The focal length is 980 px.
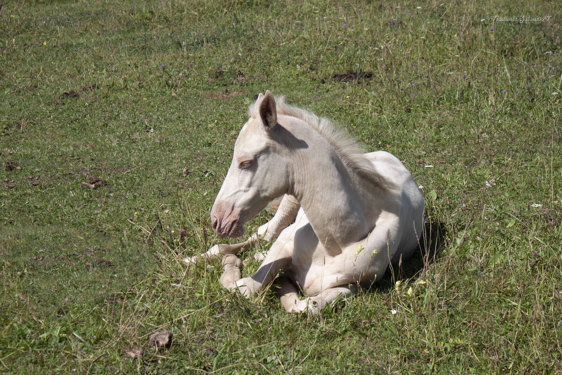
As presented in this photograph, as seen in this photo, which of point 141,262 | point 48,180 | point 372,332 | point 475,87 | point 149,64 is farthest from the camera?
point 149,64

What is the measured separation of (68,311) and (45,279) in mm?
590

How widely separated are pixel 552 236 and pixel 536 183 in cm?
207

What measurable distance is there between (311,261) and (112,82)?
989cm

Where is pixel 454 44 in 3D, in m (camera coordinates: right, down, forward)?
(2.88, -2.37, 16.19)

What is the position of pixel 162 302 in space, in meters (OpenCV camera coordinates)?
(-0.82, 0.80, 6.79)

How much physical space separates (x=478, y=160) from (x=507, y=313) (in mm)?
5037

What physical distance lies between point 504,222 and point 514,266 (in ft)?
4.60

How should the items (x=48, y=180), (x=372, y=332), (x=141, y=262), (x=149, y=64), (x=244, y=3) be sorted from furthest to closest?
(x=244, y=3) > (x=149, y=64) > (x=48, y=180) > (x=141, y=262) > (x=372, y=332)

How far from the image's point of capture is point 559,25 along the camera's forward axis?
1773 centimetres

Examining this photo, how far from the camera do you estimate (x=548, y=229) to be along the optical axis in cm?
801

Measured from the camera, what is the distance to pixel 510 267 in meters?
7.09

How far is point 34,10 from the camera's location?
2214 centimetres

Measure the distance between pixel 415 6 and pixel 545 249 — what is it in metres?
13.1

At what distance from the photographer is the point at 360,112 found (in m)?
13.8

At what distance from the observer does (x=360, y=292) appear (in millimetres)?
6746

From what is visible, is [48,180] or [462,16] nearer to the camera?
[48,180]

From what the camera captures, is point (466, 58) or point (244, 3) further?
point (244, 3)

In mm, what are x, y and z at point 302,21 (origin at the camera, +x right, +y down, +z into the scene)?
(428, -3257, 19203)

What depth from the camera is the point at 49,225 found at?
30.3 ft

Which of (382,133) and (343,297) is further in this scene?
(382,133)

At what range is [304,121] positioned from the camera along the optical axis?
6.62 m

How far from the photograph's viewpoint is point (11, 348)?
5.84 meters
